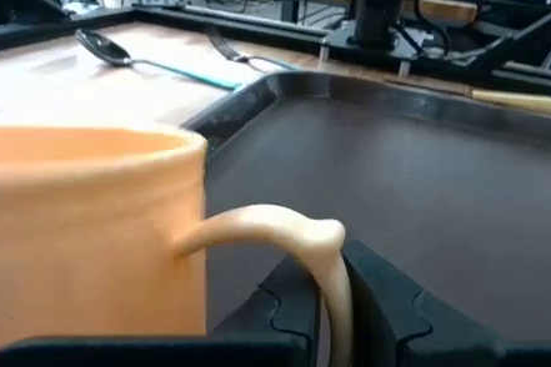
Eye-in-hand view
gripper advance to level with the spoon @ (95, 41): 0.362 meters.
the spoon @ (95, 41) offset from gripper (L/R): Left by 0.227 meters.
